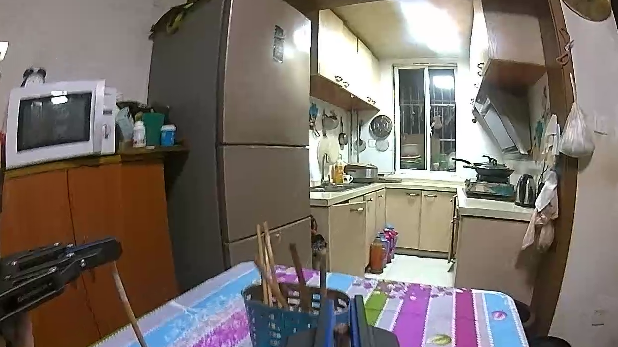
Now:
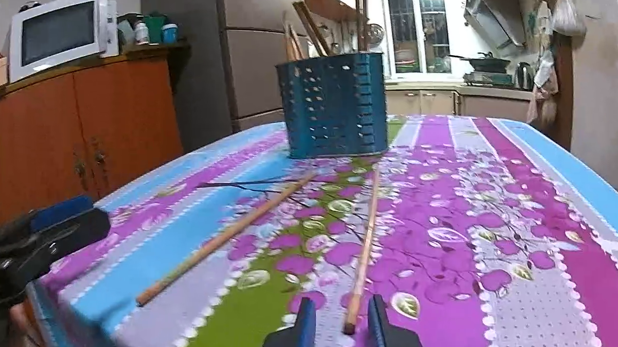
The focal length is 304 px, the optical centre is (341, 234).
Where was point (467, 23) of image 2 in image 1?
[475, 120]
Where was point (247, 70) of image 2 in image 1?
[241, 190]
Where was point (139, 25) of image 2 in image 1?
[138, 123]
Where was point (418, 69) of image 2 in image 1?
[423, 166]
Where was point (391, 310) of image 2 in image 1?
out of view
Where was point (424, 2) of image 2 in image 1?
[435, 93]
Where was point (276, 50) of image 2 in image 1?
[273, 165]
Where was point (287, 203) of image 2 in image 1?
out of view
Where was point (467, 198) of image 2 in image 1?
out of view
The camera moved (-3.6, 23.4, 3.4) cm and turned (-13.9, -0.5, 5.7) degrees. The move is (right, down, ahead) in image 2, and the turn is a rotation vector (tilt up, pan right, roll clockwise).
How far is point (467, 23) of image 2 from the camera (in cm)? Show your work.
In image 1: (475, 120)
Lens distortion: too large to triangulate
Depth by eye ≈ 261.3 cm
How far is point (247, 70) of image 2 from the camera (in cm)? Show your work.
In image 1: (241, 190)
Lens distortion: too large to triangulate
Depth by eye ≈ 96.2 cm
